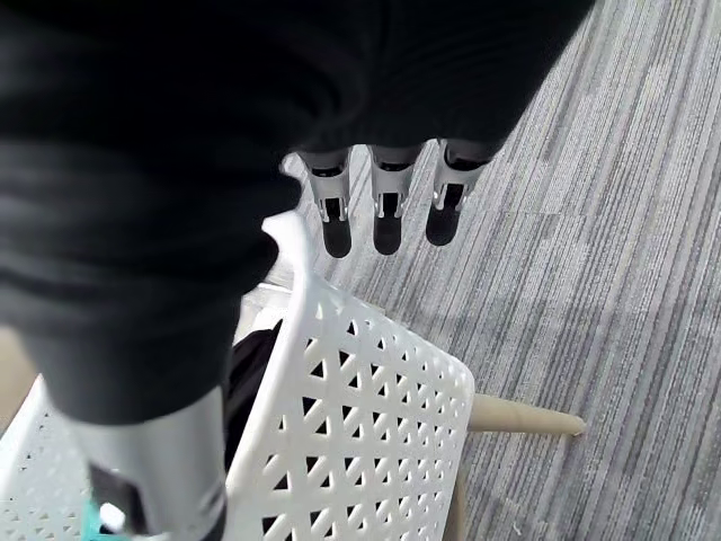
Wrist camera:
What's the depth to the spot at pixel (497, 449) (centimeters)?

Looks like 47.2 cm.

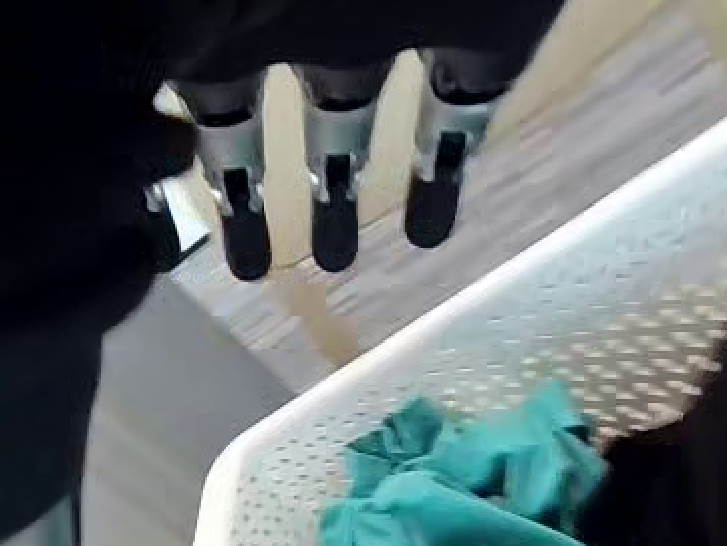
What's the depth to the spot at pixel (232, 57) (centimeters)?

Looks like 7.7 cm.

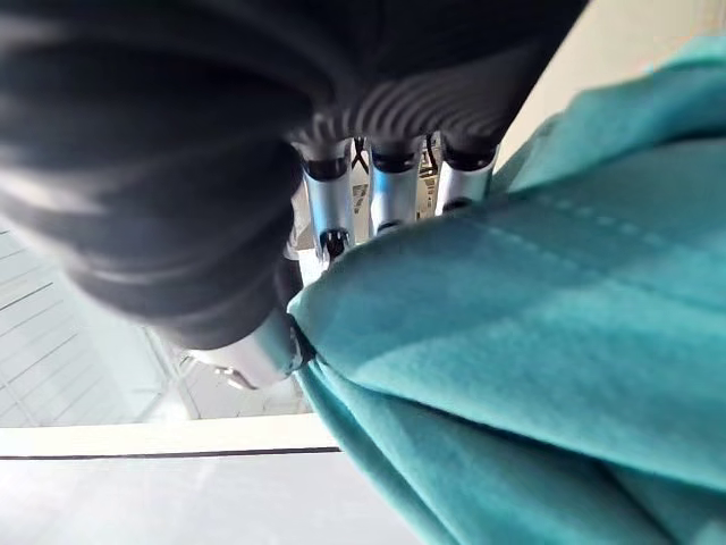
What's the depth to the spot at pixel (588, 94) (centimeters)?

Looks like 7.8 cm.

